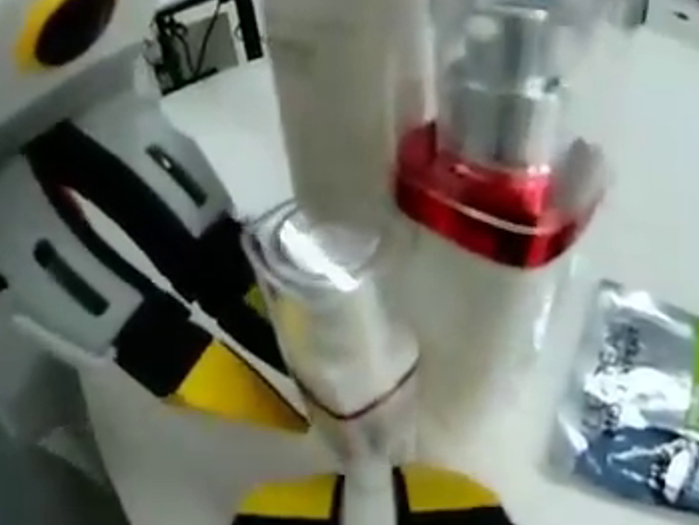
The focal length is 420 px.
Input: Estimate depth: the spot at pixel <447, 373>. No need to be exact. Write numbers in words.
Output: ten centimetres
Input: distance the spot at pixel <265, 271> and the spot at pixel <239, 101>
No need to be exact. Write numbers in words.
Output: forty-two centimetres
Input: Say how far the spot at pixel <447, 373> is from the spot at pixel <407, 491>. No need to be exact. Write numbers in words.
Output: three centimetres
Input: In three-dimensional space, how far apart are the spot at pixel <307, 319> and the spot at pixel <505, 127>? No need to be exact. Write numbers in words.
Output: five centimetres
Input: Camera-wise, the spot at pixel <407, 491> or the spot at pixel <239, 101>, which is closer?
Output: the spot at pixel <407, 491>
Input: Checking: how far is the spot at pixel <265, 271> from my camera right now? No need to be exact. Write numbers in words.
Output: seven centimetres
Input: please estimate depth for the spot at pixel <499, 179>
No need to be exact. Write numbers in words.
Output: seven centimetres
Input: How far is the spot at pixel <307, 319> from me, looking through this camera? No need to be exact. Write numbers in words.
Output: eight centimetres
